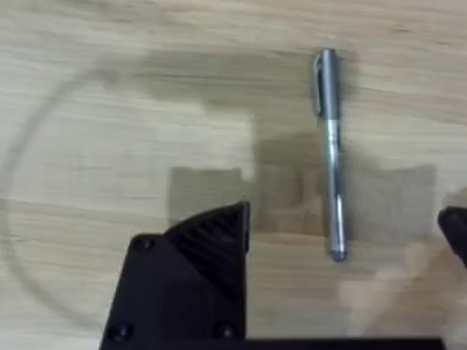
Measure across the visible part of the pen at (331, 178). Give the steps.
Real size ≈ 14.4 cm
Edges: (325, 49), (335, 260)
Size in pixels = sqrt((335 - 325)^2 + (260 - 49)^2) = 211 px
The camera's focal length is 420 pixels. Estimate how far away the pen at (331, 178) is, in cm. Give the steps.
Distance = focal length * real size / size in pixels = 420 * 14.4 / 211 = 28.7 cm
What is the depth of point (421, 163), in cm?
30.1
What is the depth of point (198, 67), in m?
0.281
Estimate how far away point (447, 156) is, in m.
0.302
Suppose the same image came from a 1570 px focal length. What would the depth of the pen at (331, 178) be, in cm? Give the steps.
Distance = focal length * real size / size in pixels = 1570 * 14.4 / 211 = 107.1 cm
